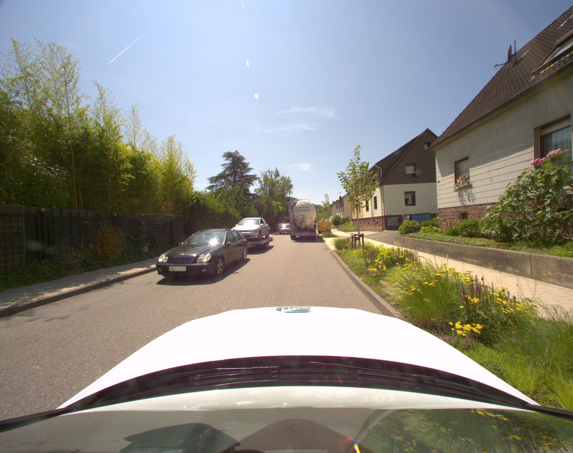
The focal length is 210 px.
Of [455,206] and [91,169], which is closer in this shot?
[91,169]

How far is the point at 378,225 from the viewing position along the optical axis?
24369mm

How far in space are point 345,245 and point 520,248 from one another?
22.1 ft

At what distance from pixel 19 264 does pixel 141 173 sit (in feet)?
15.8

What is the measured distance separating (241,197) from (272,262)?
29.0 meters

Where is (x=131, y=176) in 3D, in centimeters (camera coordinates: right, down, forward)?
(-666, -201, 898)

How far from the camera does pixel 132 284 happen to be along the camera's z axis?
5742mm

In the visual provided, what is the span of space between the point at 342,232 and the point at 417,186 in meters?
12.0

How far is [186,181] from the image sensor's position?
1249 centimetres

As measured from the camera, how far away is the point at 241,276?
634 centimetres

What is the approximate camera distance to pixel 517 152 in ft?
25.9

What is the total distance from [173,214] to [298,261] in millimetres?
8116

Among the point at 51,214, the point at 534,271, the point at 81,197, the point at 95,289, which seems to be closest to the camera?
the point at 534,271

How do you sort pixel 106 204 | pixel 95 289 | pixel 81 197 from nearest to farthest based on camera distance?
pixel 95 289
pixel 81 197
pixel 106 204

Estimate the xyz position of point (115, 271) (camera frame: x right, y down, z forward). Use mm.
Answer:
(-5594, 1447, 6863)

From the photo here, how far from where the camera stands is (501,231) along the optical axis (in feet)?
22.8

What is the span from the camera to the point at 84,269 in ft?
22.1

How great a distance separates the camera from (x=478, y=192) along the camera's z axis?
9.82 meters

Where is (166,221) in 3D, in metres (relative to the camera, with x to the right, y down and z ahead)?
(-6.53, -0.18, 11.29)

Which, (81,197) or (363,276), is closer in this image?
(363,276)

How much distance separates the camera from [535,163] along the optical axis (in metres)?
7.29

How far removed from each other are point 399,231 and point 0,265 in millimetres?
15100
